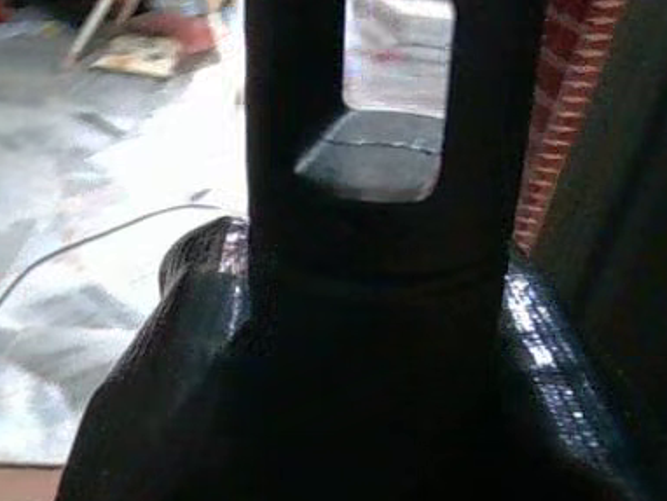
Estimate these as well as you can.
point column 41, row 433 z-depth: 104.7 centimeters
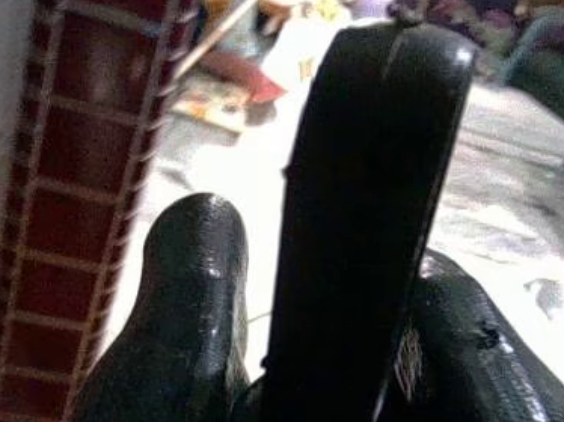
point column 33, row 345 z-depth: 37.9 centimeters
